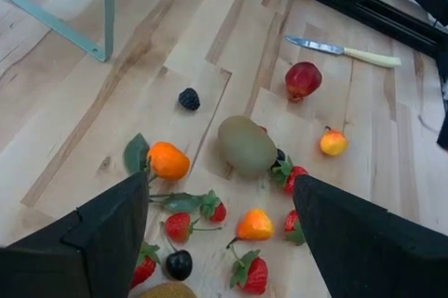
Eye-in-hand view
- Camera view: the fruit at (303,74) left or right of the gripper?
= right
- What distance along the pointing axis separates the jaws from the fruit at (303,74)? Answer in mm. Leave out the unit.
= 310
